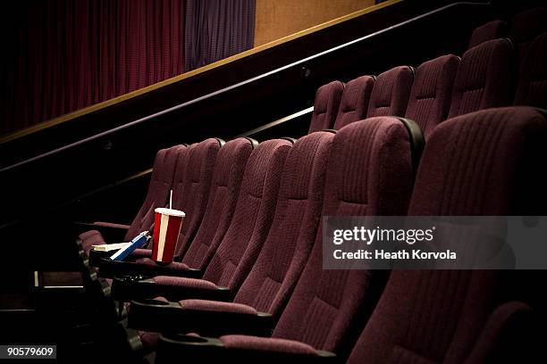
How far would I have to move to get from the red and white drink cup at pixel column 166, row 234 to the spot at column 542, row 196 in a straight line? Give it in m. 1.84 m.
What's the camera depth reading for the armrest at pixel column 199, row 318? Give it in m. 2.60 m.
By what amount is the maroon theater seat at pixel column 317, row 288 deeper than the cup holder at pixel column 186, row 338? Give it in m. 0.36 m.
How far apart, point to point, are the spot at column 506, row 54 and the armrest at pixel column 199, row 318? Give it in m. 1.84 m.
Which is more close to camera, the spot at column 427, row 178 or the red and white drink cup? The spot at column 427, row 178.
